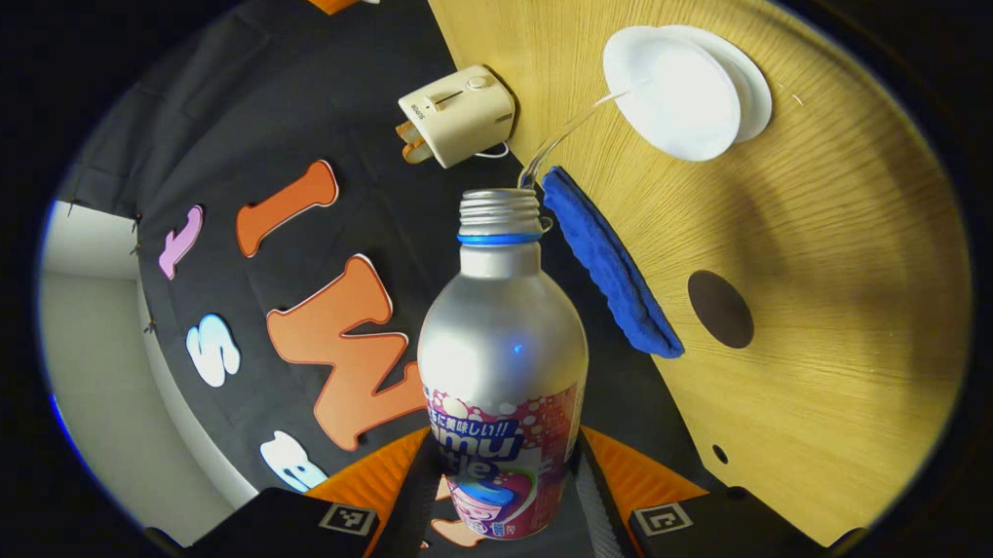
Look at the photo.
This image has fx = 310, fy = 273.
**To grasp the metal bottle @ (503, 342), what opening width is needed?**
around 5.7cm

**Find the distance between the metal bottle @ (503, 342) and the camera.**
around 9.0cm

